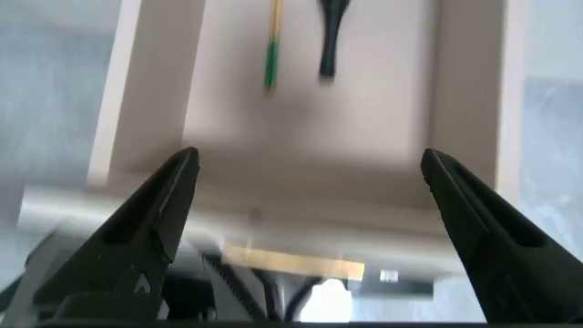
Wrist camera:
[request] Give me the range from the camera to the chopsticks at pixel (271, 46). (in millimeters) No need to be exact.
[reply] 417
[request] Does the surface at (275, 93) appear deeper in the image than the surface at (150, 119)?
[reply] Yes
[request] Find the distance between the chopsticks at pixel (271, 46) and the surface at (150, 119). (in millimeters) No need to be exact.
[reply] 198
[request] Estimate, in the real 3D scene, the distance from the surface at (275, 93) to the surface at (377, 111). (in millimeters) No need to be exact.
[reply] 143
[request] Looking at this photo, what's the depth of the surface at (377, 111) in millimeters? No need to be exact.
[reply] 406
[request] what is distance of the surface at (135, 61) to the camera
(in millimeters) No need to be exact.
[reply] 278
